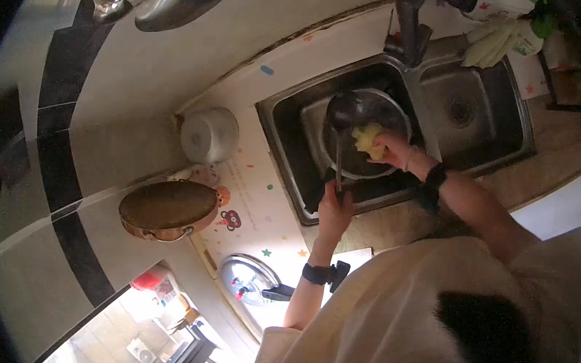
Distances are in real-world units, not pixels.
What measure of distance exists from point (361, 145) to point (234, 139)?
0.349m

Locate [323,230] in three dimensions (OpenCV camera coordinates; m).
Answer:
(0.064, 0.096, 0.432)

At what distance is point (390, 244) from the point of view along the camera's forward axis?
52.0cm

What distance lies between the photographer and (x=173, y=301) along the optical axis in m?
0.597

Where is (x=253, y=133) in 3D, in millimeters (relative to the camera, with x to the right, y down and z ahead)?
(-100, -129, 589)

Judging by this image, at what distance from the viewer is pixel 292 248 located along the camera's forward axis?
0.638 meters

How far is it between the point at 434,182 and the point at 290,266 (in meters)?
0.477

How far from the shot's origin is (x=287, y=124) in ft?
2.456

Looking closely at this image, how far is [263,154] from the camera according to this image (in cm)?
59.8

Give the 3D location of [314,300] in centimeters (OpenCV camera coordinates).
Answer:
(4.5, 24.7, 41.4)

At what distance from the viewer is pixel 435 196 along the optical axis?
37.4 cm

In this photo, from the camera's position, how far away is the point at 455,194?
1.083ft

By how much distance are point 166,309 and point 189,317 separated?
9.5 cm

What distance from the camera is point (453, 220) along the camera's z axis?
0.336 metres

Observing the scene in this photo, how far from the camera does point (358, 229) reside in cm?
56.6

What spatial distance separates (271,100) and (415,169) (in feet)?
1.289
